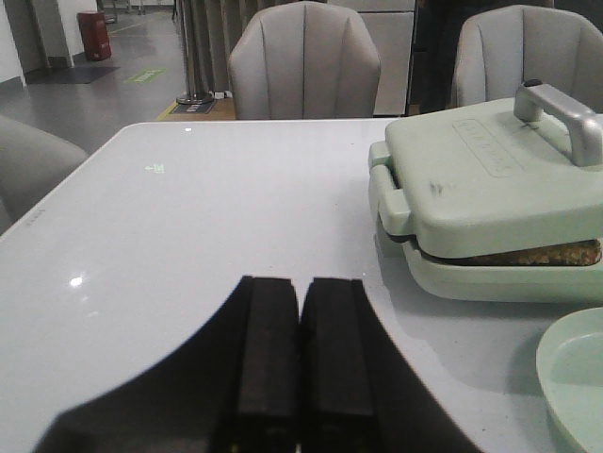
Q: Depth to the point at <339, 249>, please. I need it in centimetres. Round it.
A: 50 centimetres
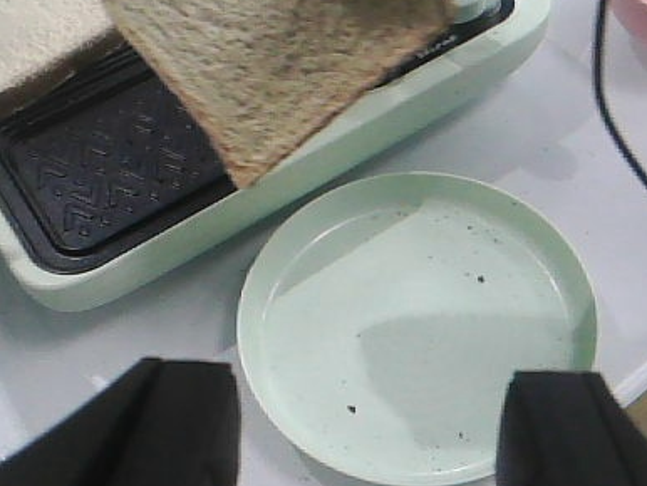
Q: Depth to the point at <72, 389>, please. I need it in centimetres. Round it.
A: 44 centimetres
